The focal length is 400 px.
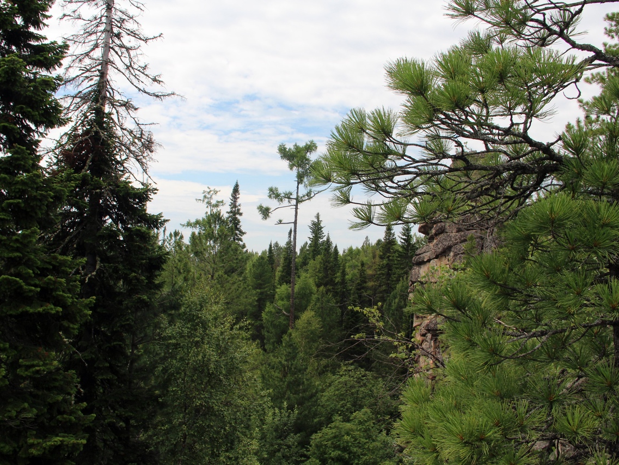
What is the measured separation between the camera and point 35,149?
6561 mm

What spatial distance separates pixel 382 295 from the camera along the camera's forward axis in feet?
107

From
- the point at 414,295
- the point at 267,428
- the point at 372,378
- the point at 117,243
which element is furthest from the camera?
the point at 372,378

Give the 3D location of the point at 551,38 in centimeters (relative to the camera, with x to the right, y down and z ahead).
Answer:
(193, -155, 326)

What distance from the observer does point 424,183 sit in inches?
122

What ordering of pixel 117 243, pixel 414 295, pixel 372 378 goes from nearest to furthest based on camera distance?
pixel 414 295 < pixel 117 243 < pixel 372 378

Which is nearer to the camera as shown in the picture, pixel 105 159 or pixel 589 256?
pixel 589 256

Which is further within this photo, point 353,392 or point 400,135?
point 353,392

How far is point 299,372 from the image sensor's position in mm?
15433

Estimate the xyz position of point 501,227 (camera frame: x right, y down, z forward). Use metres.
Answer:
(1.76, -0.05, 3.73)

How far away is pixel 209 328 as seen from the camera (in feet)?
36.1

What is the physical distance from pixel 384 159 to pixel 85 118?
8.20 metres

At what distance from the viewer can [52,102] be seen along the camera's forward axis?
639cm

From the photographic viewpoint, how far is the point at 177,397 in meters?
10.1

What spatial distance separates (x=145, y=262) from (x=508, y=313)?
767 centimetres

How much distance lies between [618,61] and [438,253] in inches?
283

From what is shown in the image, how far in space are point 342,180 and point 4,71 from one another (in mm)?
5615

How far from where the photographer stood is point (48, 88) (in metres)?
6.17

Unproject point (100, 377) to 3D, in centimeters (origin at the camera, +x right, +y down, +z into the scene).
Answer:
(-399, 277, 762)

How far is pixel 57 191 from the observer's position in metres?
6.02

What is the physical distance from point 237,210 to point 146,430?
31372mm

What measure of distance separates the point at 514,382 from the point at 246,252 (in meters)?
45.9
